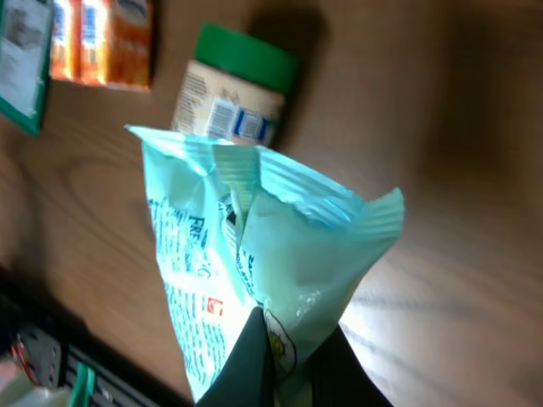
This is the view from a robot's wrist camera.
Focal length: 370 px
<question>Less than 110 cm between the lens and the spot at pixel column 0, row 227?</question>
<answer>yes</answer>
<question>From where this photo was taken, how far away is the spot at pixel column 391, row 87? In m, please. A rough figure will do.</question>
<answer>The spot at pixel column 391, row 87 sits about 0.23 m away.</answer>
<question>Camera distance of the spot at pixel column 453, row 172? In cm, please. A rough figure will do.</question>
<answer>Looks like 23 cm.</answer>
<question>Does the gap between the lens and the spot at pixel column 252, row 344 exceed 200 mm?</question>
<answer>no</answer>
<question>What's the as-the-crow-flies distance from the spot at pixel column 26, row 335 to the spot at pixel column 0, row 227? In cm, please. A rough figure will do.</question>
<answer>~14 cm</answer>
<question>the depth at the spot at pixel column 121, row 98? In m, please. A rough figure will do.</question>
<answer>It's 0.34 m away.</answer>
